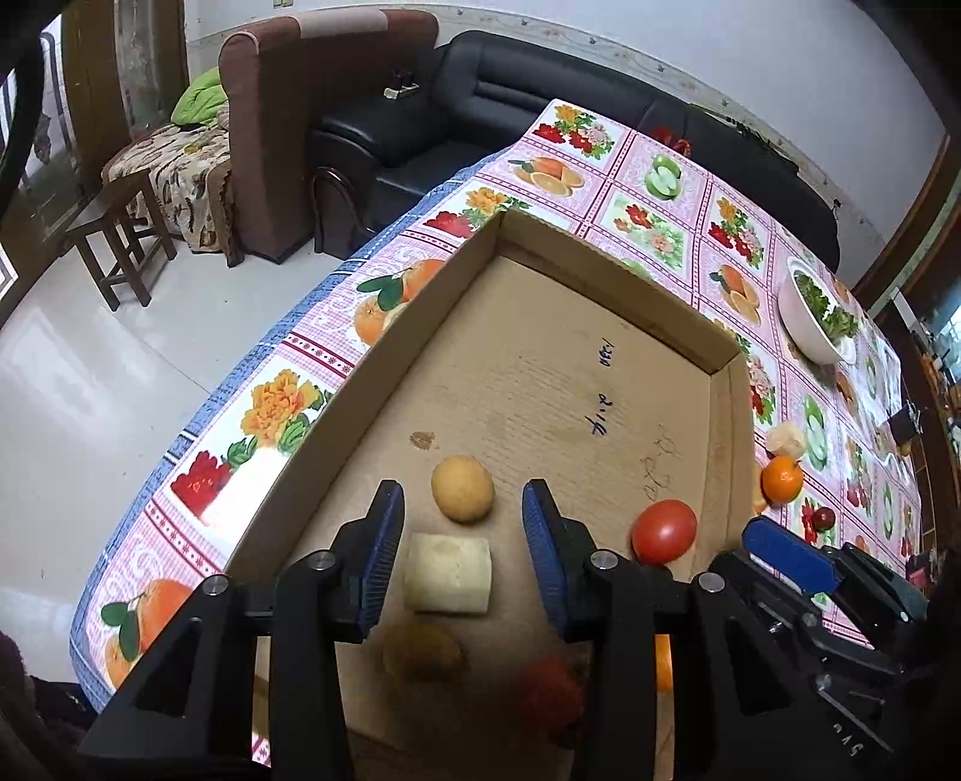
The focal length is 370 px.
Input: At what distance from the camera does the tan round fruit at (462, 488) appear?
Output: Approx. 14.6 centimetres.
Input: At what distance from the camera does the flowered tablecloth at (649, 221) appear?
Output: Approx. 33.9 centimetres.
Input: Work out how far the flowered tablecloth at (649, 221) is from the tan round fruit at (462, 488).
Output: Approx. 36.3 centimetres.
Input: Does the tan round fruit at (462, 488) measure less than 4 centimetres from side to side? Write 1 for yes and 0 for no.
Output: 1
